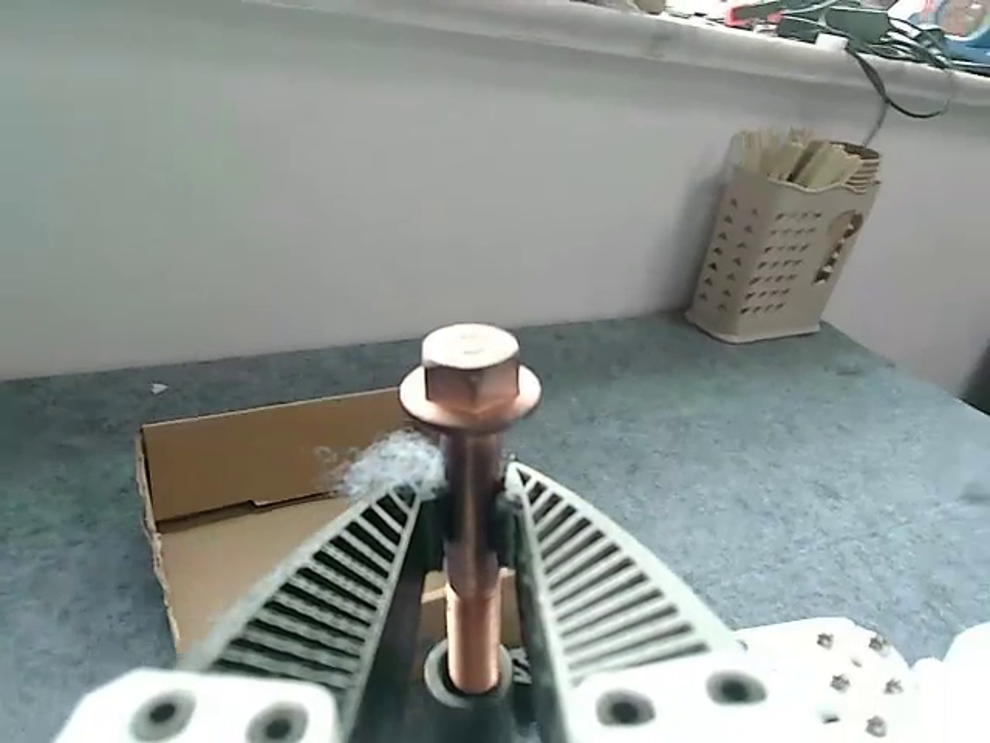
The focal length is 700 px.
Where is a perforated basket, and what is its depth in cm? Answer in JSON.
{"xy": [781, 243], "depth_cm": 64.0}
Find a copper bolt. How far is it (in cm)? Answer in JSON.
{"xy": [472, 387], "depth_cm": 10.9}
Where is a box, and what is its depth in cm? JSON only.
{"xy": [238, 486], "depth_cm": 37.4}
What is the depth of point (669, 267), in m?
0.692
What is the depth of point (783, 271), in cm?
66.2
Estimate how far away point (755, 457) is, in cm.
51.0
